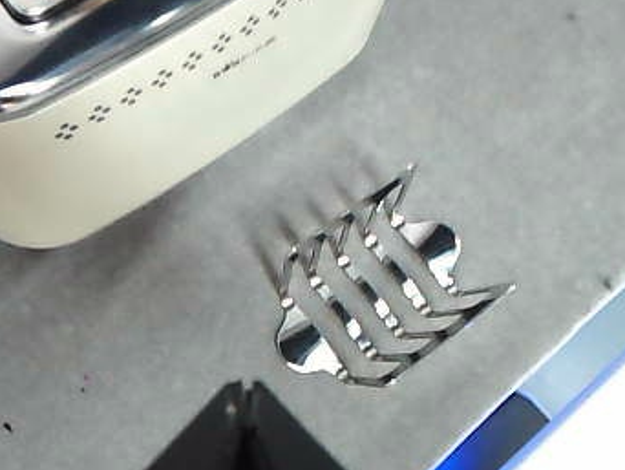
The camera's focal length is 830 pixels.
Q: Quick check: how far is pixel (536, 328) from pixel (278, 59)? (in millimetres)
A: 202 mm
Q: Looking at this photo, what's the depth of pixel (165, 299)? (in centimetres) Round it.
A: 42 cm
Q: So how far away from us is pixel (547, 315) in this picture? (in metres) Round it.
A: 0.45 m
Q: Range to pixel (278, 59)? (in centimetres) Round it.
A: 37 cm
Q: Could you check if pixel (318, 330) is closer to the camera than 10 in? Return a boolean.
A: false
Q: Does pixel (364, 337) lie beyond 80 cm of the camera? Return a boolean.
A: false
